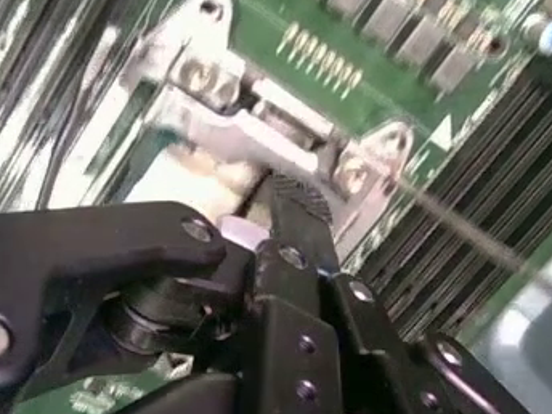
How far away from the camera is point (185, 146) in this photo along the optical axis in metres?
0.151

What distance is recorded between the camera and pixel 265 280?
0.112 metres

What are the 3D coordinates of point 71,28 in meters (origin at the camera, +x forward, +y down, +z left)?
(0.141, -0.040, 0.045)

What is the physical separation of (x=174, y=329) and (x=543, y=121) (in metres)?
0.112

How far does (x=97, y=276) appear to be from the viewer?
9.2 cm

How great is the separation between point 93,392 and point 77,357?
0.089 meters

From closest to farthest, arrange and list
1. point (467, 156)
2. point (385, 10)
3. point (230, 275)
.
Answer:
point (230, 275) → point (385, 10) → point (467, 156)

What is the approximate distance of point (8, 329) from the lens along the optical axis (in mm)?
70

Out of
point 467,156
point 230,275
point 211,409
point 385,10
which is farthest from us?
point 467,156

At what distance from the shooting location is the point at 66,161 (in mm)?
152

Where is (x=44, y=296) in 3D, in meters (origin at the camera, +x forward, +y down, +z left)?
(0.079, 0.011, 0.030)

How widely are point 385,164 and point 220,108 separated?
0.046 m

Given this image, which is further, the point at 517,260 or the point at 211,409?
the point at 517,260

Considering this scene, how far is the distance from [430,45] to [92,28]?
77 millimetres

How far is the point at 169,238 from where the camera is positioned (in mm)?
107

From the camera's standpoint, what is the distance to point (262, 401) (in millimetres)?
78

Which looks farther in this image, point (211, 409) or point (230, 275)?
point (230, 275)

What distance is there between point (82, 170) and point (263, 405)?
0.311 ft

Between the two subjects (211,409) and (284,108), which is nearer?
(211,409)

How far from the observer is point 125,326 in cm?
10.6

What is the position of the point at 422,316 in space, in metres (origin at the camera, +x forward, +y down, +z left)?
(0.187, 0.032, -0.043)

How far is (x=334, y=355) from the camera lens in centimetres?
9.7

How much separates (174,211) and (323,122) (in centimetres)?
5.5
